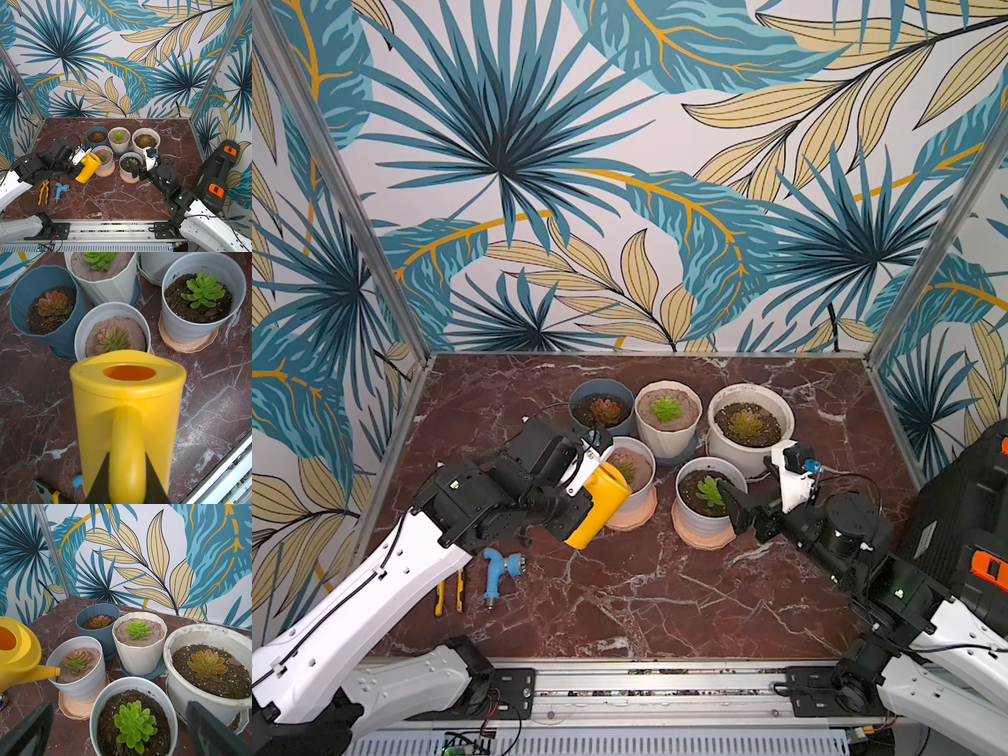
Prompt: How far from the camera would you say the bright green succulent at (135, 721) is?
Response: 20.7cm

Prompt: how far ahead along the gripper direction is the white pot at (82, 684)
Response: 14.7cm

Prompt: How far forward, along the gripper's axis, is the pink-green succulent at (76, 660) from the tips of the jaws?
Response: 19.7cm

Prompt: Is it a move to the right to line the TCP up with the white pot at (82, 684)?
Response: No

